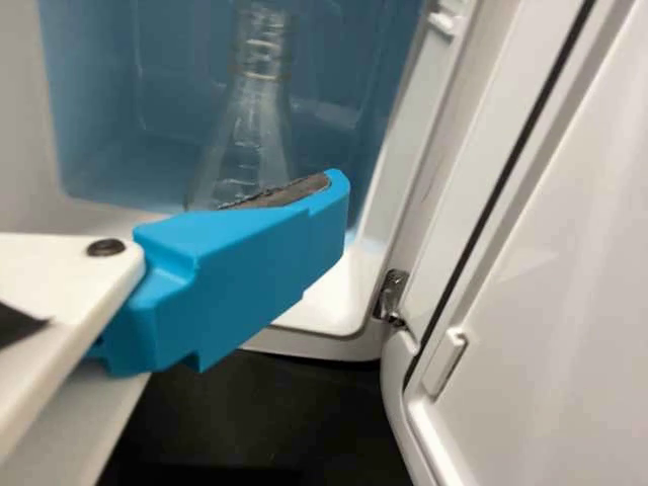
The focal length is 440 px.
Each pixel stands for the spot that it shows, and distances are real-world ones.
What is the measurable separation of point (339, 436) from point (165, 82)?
30.2 cm

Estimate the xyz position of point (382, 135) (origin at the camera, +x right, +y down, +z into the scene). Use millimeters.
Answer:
(40, -70, 286)

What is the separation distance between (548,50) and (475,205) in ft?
0.180

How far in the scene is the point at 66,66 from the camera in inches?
10.59

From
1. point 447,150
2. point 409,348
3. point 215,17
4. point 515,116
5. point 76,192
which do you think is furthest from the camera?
point 215,17

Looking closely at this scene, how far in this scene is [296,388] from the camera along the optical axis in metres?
0.242

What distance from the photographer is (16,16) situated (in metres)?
0.219

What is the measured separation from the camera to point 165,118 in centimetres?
38.0

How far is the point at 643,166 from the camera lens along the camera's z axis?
11.3cm

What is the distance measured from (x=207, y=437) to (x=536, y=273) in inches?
6.43

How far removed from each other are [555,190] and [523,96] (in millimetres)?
33

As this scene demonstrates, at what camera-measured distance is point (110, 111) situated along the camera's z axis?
33.6cm

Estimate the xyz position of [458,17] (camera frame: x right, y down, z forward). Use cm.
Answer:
(5.1, -8.4, 16.6)

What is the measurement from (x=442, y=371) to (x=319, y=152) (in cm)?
24.6

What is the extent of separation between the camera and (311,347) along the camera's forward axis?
0.250 meters

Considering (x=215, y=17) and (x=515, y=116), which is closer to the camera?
(x=515, y=116)

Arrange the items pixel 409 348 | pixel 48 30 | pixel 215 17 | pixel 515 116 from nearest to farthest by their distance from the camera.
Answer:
pixel 515 116 < pixel 409 348 < pixel 48 30 < pixel 215 17

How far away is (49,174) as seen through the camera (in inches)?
10.76

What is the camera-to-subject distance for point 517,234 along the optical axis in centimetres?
15.3

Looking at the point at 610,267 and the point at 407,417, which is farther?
the point at 407,417

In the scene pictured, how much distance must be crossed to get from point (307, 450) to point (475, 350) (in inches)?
3.89

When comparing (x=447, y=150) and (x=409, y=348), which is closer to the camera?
(x=447, y=150)

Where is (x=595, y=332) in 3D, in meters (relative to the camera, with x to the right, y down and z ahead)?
(0.077, 0.025, 0.125)
